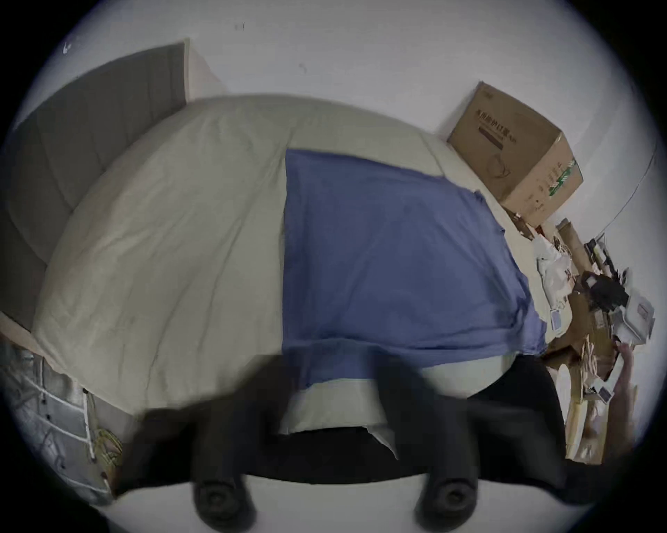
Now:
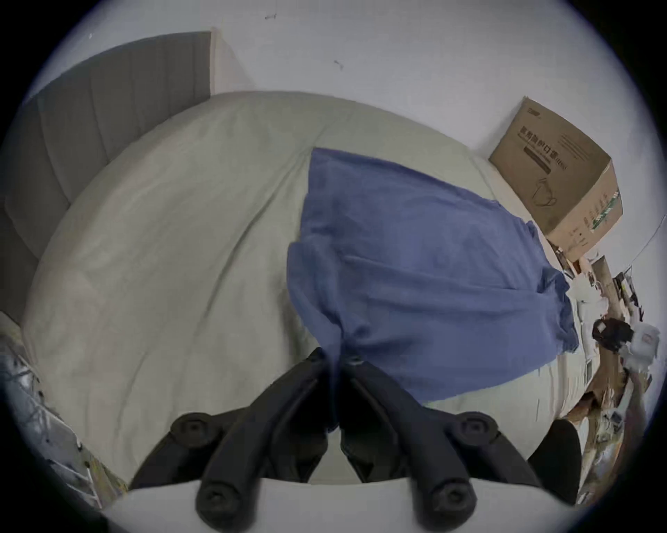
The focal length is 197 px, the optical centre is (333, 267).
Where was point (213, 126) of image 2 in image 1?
[199, 133]
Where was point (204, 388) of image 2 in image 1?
[231, 313]
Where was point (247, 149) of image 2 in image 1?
[235, 152]
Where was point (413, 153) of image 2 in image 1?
[371, 144]
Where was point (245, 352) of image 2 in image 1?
[258, 284]
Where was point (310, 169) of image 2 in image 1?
[287, 166]
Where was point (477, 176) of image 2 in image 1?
[431, 158]
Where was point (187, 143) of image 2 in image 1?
[180, 149]
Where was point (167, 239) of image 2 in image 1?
[188, 223]
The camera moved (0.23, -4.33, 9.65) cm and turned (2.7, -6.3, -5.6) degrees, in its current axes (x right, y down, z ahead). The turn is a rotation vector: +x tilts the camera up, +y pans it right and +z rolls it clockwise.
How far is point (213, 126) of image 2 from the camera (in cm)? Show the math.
Same point in image 1: (199, 133)
Lens distortion: too large to triangulate
Depth by eye: about 33.8 cm
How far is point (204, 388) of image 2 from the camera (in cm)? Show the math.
Same point in image 1: (231, 313)
Lens distortion: too large to triangulate
Depth by eye: about 11.3 cm
